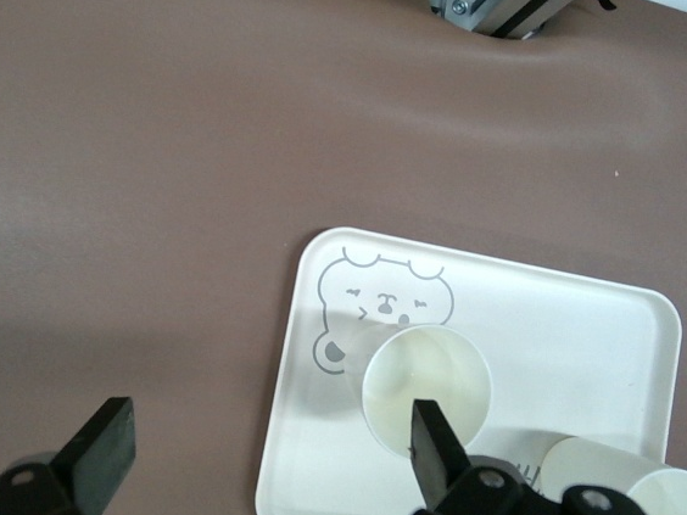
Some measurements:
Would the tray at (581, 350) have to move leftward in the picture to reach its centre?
yes
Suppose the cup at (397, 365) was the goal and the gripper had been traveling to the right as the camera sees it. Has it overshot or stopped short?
stopped short
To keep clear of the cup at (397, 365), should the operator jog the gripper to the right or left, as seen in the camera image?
left
